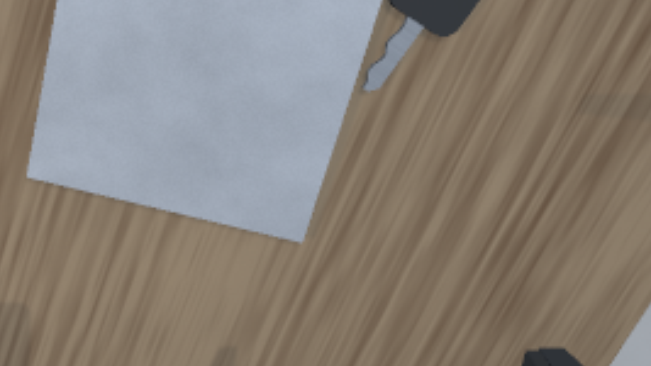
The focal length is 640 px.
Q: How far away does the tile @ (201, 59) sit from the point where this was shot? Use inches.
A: 8.4 in.
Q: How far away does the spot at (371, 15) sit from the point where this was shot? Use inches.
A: 8.6 in.
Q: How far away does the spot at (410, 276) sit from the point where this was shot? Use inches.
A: 10.3 in.
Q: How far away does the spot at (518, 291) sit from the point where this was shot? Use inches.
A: 10.7 in.
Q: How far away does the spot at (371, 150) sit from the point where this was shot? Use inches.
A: 9.5 in.
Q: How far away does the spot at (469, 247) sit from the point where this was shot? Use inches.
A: 10.3 in.
